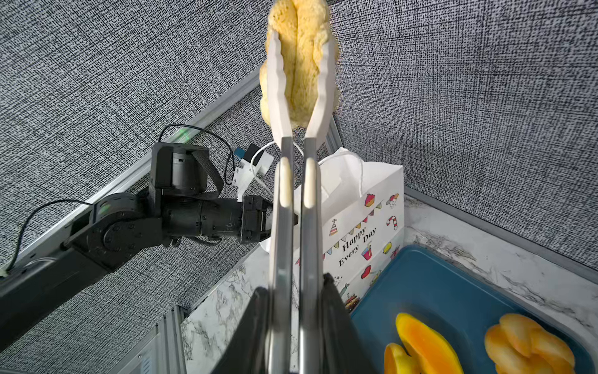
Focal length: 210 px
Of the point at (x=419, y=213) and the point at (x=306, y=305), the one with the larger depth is the point at (x=419, y=213).
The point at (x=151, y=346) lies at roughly 62.7cm from the camera.
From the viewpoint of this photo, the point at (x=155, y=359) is 59.3cm away.
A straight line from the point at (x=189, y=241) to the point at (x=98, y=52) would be 47.1cm long.
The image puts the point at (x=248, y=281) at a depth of 62.6cm.
